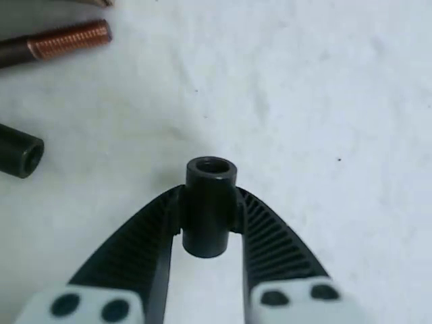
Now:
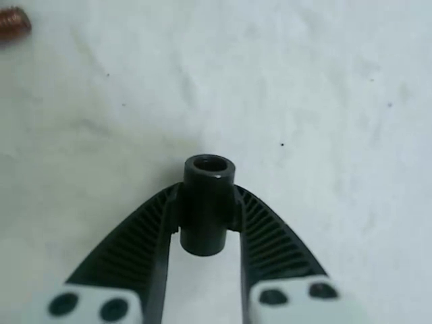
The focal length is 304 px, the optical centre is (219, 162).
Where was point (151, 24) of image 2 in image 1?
[231, 41]
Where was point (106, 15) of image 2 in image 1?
[193, 32]
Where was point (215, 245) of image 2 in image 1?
moved
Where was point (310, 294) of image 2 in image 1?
on the gripper
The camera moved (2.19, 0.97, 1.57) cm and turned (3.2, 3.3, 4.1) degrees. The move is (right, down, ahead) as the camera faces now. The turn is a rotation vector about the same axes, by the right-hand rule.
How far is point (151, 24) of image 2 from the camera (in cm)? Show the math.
Match in image 1: (231, 41)
Lens distortion: small
Corrected for the turn = (231, 41) rotated by (-3.2, -3.3, -4.1) degrees = (206, 60)
Parallax in x = 206 - 151 = 55 px
Pixels from centre = 206 - 219 = -13 px
Depth = (focal length × move right - pixels from centre × move ahead) / parallax = (304 × 2.19 - (-13) × 1.57) / 55 = (665.76 - (-20.41)) / 55 = 686.17 / 55 = 12.5 cm
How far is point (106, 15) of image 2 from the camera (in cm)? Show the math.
Match in image 1: (193, 32)
Lens distortion: small
Corrected for the turn = (193, 32) rotated by (-3.2, -3.3, -4.1) degrees = (168, 54)
Parallax in x = 168 - 106 = 62 px
Pixels from centre = 168 - 219 = -51 px
Depth = (focal length × move right - pixels from centre × move ahead) / parallax = (304 × 2.19 - (-51) × 1.57) / 62 = (665.76 - (-80.07)) / 62 = 745.83 / 62 = 12.0 cm
